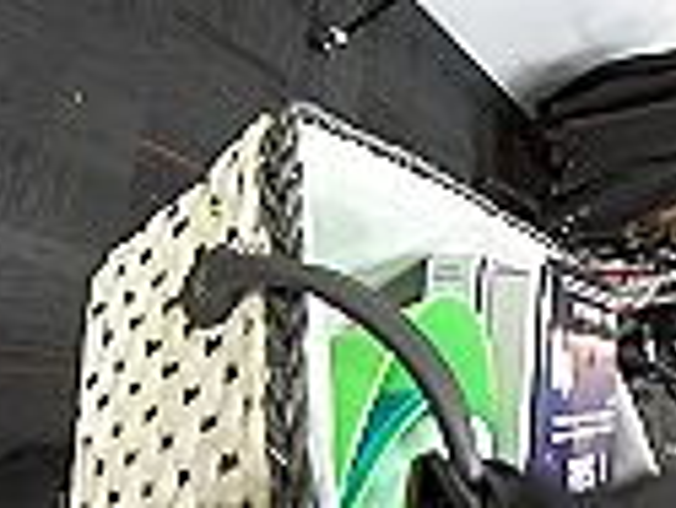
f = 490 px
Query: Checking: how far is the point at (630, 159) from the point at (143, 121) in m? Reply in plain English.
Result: I get 1.44 m.
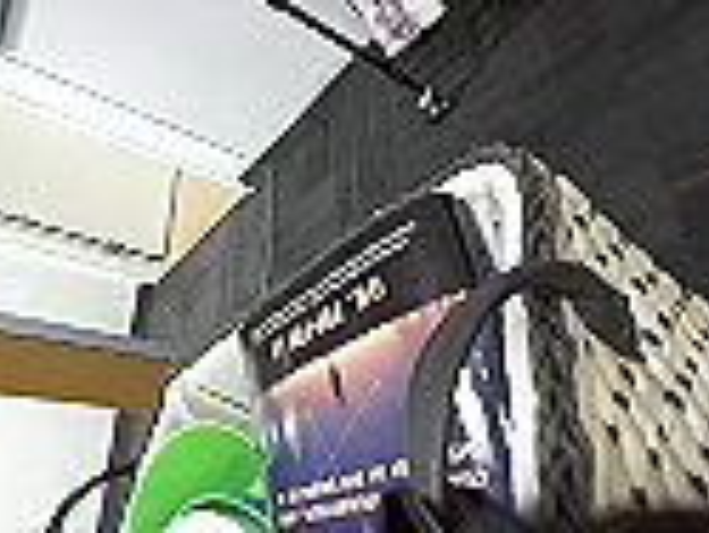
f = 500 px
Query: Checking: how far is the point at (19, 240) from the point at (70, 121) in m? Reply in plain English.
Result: I get 1.23 m.
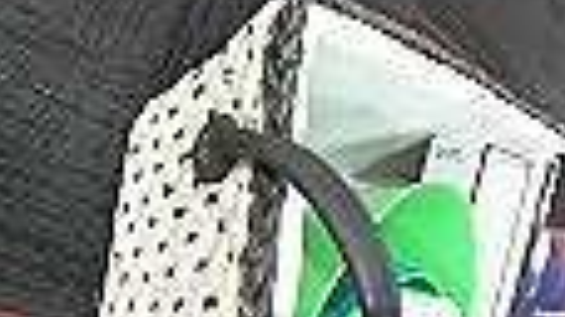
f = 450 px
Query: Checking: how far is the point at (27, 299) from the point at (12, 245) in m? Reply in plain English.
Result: I get 0.04 m.
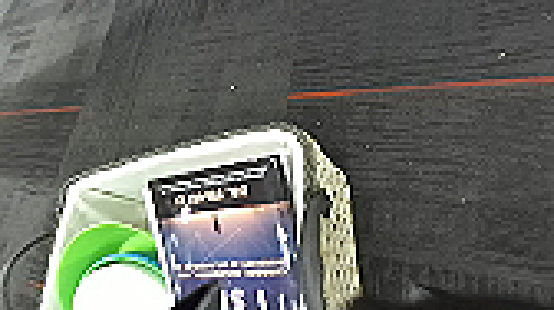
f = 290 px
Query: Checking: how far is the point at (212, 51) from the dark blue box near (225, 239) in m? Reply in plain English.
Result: I get 0.48 m.
